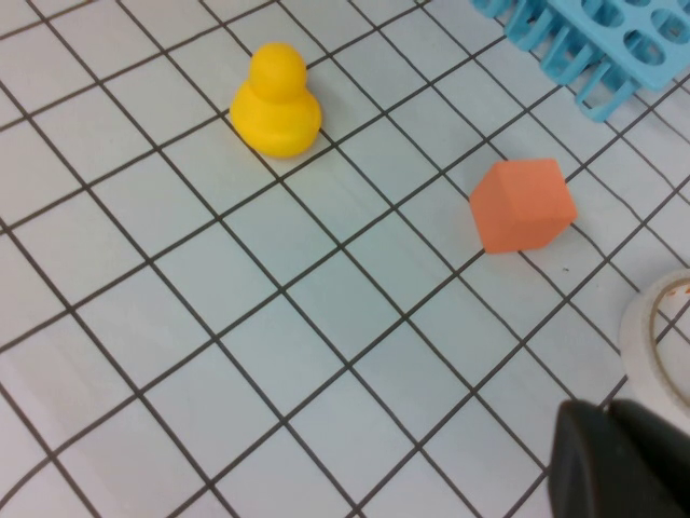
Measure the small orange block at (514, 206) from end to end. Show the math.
Actual size ≈ 4.9 cm
Endpoints: (476, 220), (567, 188)
Size in the image = √((567 − 476)² + (220 − 188)²) = 96 px
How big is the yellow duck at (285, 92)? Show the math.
Actual size ≈ 5.4 cm
Endpoints: (259, 151), (301, 58)
Size in the image = √((301 − 259)² + (151 − 58)²) = 102 px
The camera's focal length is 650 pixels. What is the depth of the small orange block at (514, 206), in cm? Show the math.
Distance = focal length × actual size ÷ size in the image = 650 × 4.9 ÷ 96 = 33.2 cm
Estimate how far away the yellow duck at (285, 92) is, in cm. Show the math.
Distance = focal length × actual size ÷ size in the image = 650 × 5.4 ÷ 102 = 34.4 cm
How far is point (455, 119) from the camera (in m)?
0.398
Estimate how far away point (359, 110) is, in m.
0.384
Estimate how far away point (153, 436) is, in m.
0.283
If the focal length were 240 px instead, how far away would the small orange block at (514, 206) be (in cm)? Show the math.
Distance = focal length × actual size ÷ size in the image = 240 × 4.9 ÷ 96 = 12.2 cm
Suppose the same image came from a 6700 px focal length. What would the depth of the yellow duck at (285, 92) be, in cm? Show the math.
Distance = focal length × actual size ÷ size in the image = 6700 × 5.4 ÷ 102 = 354.7 cm
